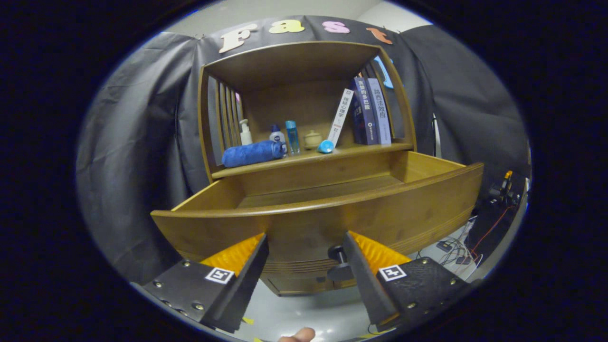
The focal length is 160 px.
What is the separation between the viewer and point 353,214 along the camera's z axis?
0.140 metres

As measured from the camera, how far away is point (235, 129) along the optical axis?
0.530m

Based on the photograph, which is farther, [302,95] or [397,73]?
[302,95]

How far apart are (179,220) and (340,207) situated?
199 millimetres

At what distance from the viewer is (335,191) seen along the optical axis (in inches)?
16.74

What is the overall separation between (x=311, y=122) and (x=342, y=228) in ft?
1.977

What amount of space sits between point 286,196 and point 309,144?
257 mm

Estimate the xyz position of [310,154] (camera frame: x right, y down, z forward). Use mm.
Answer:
(6, -72, 419)

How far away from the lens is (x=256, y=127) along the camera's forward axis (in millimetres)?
640

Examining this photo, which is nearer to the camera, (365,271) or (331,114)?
(365,271)

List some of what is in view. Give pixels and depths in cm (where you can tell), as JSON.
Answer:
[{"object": "counter", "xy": [308, 159], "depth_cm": 33.7}, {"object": "rolled blue towel", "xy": [253, 153], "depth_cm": 38.6}, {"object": "small dark round knob", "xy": [338, 259]}, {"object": "thin white book", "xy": [341, 118], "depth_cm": 47.9}, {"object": "lid", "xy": [312, 139], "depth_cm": 56.4}, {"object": "slim clear blue bottle", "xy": [292, 137]}]

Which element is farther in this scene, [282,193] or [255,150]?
[282,193]

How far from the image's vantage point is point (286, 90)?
1.962 ft

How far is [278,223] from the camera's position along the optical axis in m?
0.141

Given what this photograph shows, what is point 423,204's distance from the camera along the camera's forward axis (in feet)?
0.462

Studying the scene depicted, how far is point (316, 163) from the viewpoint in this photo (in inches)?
17.93

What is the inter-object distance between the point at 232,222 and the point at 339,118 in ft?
1.563

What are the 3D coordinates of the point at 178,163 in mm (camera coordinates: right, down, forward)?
(-656, -82, 579)
